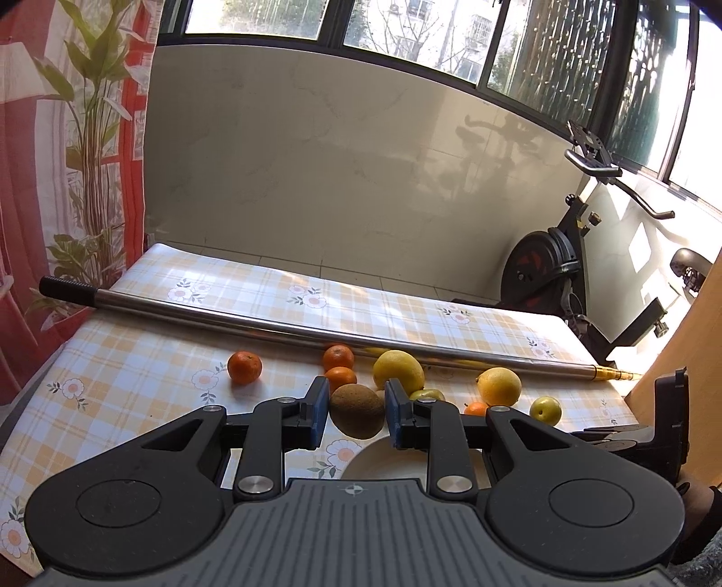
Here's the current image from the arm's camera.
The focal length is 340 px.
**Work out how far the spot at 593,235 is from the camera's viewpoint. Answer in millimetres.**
1265

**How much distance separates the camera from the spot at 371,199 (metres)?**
1.478

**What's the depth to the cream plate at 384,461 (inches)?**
12.4

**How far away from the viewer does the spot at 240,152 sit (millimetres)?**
1323

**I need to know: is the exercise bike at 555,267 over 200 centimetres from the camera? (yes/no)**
no

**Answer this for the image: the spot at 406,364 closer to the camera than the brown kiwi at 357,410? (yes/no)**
no

